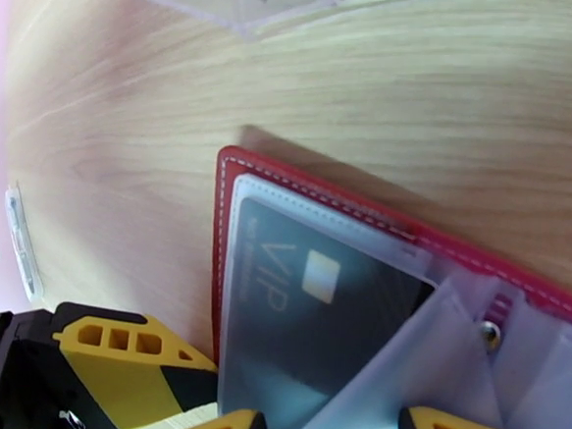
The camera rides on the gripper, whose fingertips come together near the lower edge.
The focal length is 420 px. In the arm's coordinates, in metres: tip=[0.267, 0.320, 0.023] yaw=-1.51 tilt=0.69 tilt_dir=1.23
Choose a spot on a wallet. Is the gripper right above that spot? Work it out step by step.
Wallet: at (356, 314)
Spot straight below the gripper: (342, 422)
Offset right in the image ≈ 0.000 m
Offset up in the image ≈ 0.028 m
Image right, in the arm's axes = (cos(yaw), sin(yaw)) = (cos(-1.51), sin(-1.51)) = (0.061, -0.998)
Image up, in the arm's axes = (-sin(yaw), cos(yaw)) = (0.998, 0.061)
Move = offset right × image right + offset up × image up = 0.000 × (0.061, -0.998) + 0.028 × (0.998, 0.061) = (0.028, 0.002) m
Goal = tip + move = (0.267, 0.320) + (0.028, 0.002) = (0.295, 0.322) m
Length of the move = √(0.028² + 0.002²) = 0.028 m
Lined up (within 0.02 m)? 0.028 ≥ 0.02, so no
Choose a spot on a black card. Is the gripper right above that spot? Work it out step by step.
Black card: at (318, 306)
Spot straight below the gripper: (342, 422)
Offset right in the image ≈ -0.010 m
Offset up in the image ≈ 0.027 m
Image right, in the arm's axes = (cos(yaw), sin(yaw)) = (cos(-1.51), sin(-1.51)) = (0.061, -0.998)
Image up, in the arm's axes = (-sin(yaw), cos(yaw)) = (0.998, 0.061)
Move = offset right × image right + offset up × image up = -0.010 × (0.061, -0.998) + 0.027 × (0.998, 0.061) = (0.026, 0.012) m
Goal = tip + move = (0.267, 0.320) + (0.026, 0.012) = (0.293, 0.332) m
Length of the move = √(0.026² + 0.012²) = 0.029 m
Lined up (within 0.02 m)? 0.029 ≥ 0.02, so no
